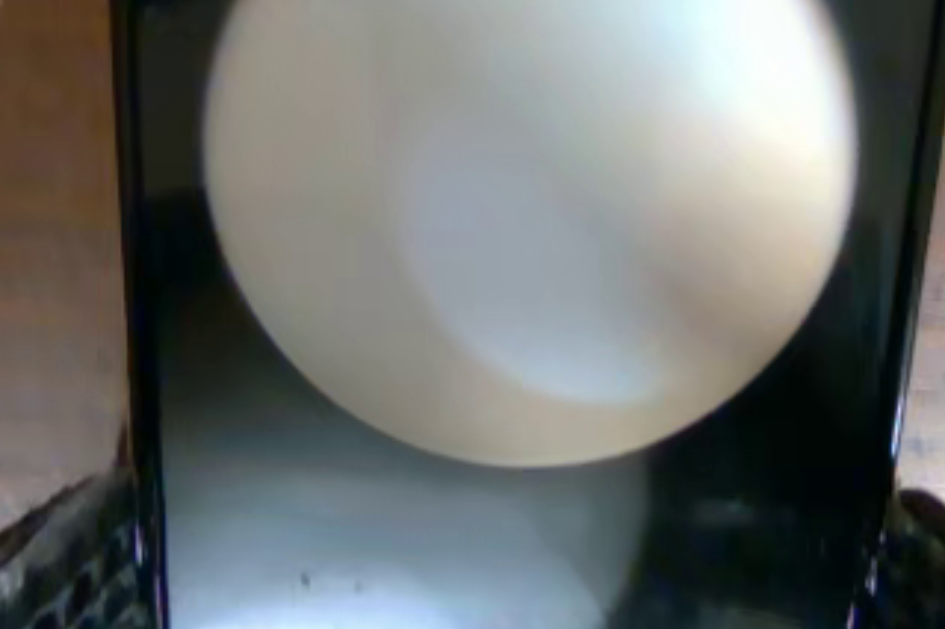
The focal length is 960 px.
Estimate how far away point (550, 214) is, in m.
0.075
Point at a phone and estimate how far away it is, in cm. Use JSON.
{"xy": [388, 583], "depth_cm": 8.9}
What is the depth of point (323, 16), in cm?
7.2
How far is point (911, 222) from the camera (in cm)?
8.5
